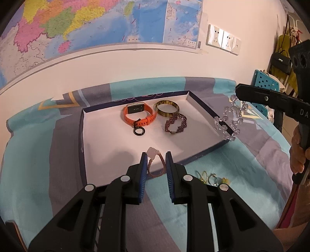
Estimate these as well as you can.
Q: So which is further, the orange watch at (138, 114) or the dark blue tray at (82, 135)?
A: orange watch
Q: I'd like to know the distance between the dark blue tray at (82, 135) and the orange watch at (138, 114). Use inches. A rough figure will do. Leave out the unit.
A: 5
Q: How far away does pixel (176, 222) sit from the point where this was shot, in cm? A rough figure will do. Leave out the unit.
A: 12
